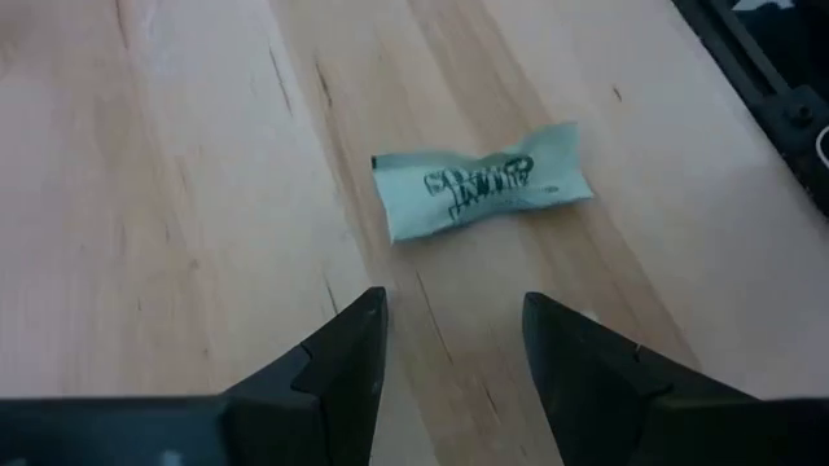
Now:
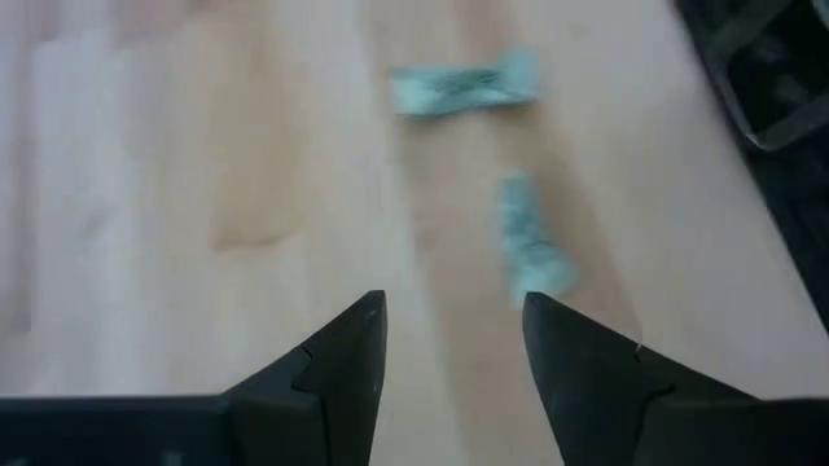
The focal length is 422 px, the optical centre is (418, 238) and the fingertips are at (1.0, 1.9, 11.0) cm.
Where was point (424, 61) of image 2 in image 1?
[409, 141]
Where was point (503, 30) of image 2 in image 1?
[518, 92]
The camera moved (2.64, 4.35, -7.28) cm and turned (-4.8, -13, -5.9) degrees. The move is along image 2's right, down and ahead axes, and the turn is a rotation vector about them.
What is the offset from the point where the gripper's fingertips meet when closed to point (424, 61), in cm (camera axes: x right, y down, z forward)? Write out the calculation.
In image 1: (409, 141)
Lens distortion: small
With the camera's turn undone = (409, 141) rotated by (4.8, 13, 5.9) degrees = (519, 105)
Disparity in x = 519 - 424 = 95 px
Pixels from centre = 519 - 418 = 101 px
Depth = (focal length · move right - pixels from centre · move ahead) / disparity = (422 · 2.64 - 101 · (-7.28)) / 95 = (1114.08 - (-735.28)) / 95 = 1849.36 / 95 = 19.5 cm
Right of the camera = (x - centre x) · depth / focal length = (424 - 418) · 19.5 / 422 = 0.3 cm
Down from the camera = (y - centre y) · depth / focal length = (61 - 238) · 19.5 / 422 = -8.2 cm
From the fingertips = (right, down, depth) - fingertips = (0.3, -8.2, 19.5) - (1.0, 1.9, 11.0) = (-0.7, -10.1, 8.5) cm
If I closed now, would that point be between the fingertips? no
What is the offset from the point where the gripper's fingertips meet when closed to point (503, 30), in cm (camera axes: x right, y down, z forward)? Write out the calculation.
In image 1: (518, 92)
Lens distortion: small
With the camera's turn undone = (518, 92) rotated by (4.8, 13, 5.9) degrees = (651, 53)
Disparity in x = 651 - 503 = 148 px
Pixels from centre = 651 - 418 = 233 px
Depth = (focal length · move right - pixels from centre · move ahead) / disparity = (422 · 2.64 - 233 · (-7.28)) / 148 = (1114.08 - (-1696.24)) / 148 = 2810.32 / 148 = 19.0 cm
Right of the camera = (x - centre x) · depth / focal length = (503 - 418) · 19.0 / 422 = 3.8 cm
Down from the camera = (y - centre y) · depth / focal length = (30 - 238) · 19.0 / 422 = -9.4 cm
From the fingertips = (right, down, depth) - fingertips = (3.8, -9.4, 19.0) - (1.0, 1.9, 11.0) = (2.8, -11.3, 8.0) cm
If I closed now, would that point be between the fingertips? no
